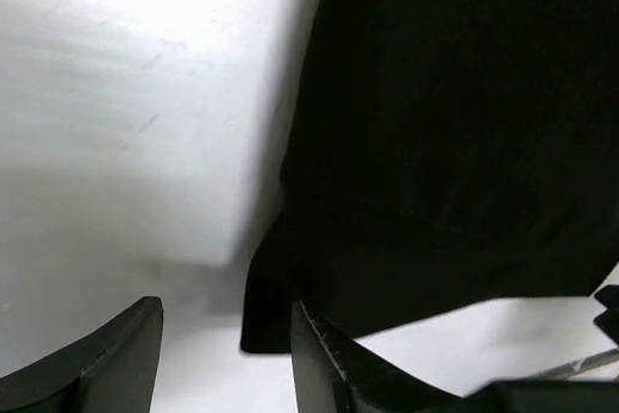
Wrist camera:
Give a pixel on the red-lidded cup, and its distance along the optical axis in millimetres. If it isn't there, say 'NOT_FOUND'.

NOT_FOUND

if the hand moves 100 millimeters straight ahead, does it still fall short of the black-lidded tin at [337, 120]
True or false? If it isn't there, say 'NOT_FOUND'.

NOT_FOUND

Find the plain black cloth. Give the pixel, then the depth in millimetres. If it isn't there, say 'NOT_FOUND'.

[452, 144], 175 millimeters

